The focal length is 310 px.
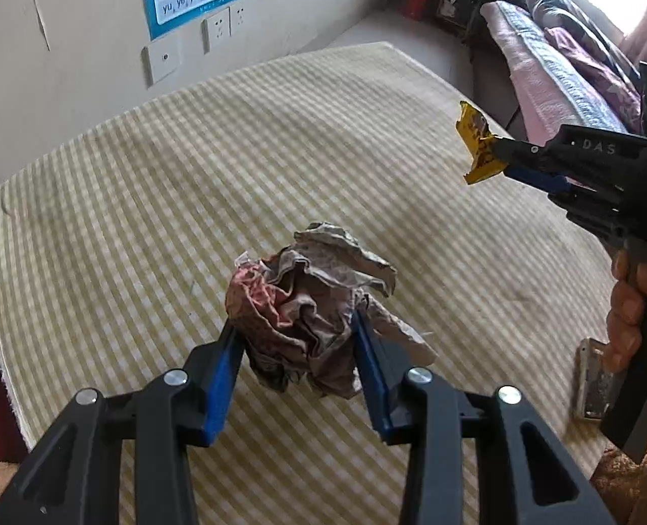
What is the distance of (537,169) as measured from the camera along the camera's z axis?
0.575ft

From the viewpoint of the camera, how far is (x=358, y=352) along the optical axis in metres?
0.102

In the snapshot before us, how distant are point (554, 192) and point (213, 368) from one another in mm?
228

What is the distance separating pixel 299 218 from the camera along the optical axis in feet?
0.663

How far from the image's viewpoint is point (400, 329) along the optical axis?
4.99 inches

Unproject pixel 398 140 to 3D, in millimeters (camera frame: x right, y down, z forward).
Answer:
(69, -107, 257)

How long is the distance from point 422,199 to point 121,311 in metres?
0.224

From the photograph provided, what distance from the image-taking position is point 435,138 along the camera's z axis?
272 mm

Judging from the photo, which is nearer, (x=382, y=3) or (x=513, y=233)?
(x=513, y=233)

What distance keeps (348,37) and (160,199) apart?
151.3 centimetres

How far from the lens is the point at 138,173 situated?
0.195m

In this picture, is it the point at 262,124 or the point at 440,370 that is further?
the point at 262,124

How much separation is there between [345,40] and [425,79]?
1218 mm

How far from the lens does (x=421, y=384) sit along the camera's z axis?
0.075 metres

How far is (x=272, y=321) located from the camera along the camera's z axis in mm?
104

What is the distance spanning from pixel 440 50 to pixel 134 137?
1.835m

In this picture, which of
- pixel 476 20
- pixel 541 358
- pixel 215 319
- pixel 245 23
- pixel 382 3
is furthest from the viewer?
pixel 382 3

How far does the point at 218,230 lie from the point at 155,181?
6.6 centimetres

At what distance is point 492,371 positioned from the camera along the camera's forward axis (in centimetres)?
17.9

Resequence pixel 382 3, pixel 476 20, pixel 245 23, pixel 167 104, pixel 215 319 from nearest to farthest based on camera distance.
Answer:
pixel 215 319
pixel 167 104
pixel 245 23
pixel 476 20
pixel 382 3

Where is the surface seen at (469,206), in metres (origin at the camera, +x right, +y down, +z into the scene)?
(0.123, -0.046, 0.239)

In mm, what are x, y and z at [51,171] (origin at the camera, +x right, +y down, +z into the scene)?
(-229, -73, 179)

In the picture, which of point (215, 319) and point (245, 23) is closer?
point (215, 319)
